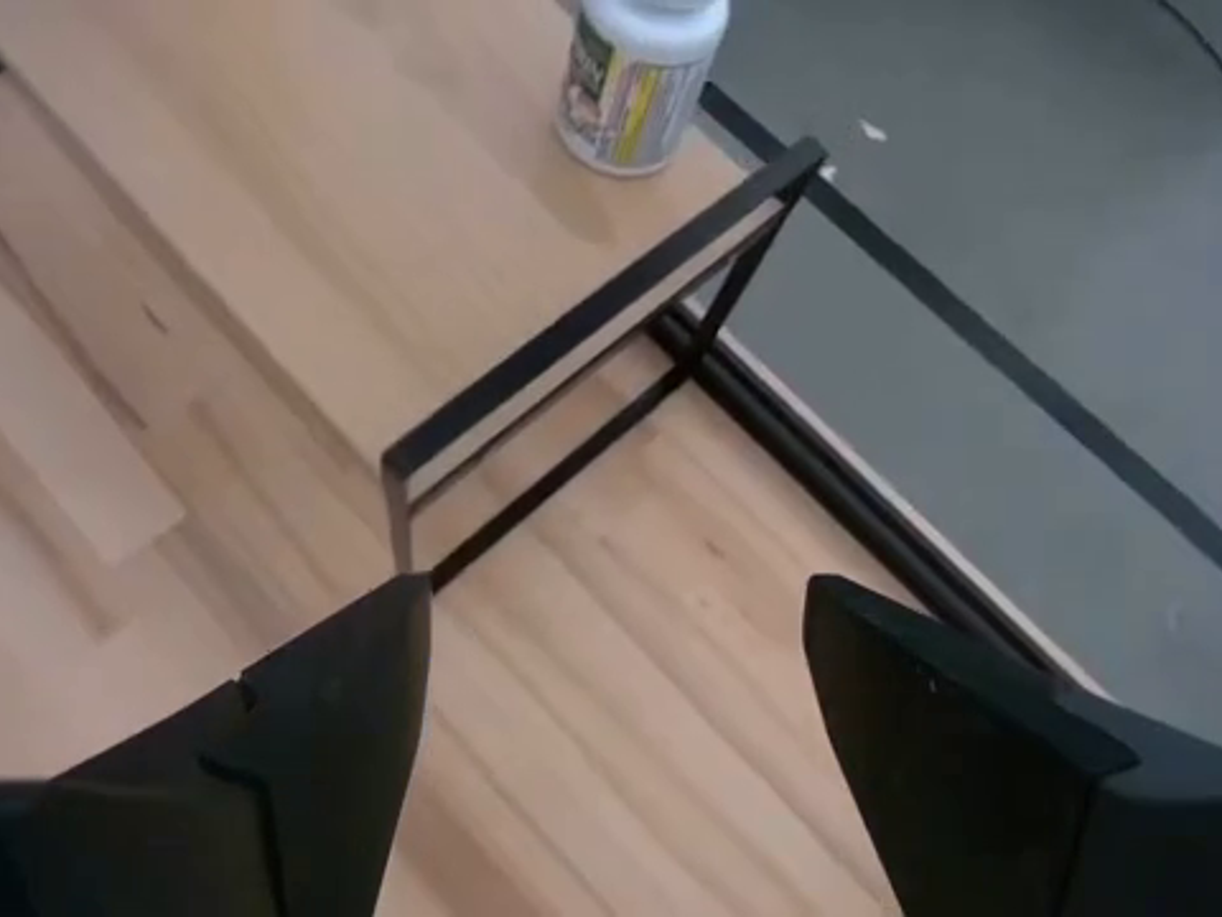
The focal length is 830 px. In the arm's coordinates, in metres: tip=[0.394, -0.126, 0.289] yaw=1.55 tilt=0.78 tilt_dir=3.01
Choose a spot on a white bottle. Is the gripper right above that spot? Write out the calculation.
White bottle: at (647, 39)
Where the gripper would land: (500, 766)
Error right in the picture ≈ 0.028 m
Error up in the picture ≈ 0.204 m
Picture right, in the arm's axes = (cos(yaw), sin(yaw)) = (cos(1.55), sin(1.55)) = (0.021, 1.000)
Picture up, in the arm's axes = (-sin(yaw), cos(yaw)) = (-1.000, 0.021)
Move = error right × picture right + error up × picture up = 0.028 × (0.021, 1.000) + 0.204 × (-1.000, 0.021) = (-0.203, 0.032) m
New position = tip + move = (0.394, -0.126) + (-0.203, 0.032) = (0.191, -0.094) m
Distance to move = √((-0.203)² + 0.032²) = 0.206 m
Lined up (within 0.02 m)? 0.206 ≥ 0.02, so no
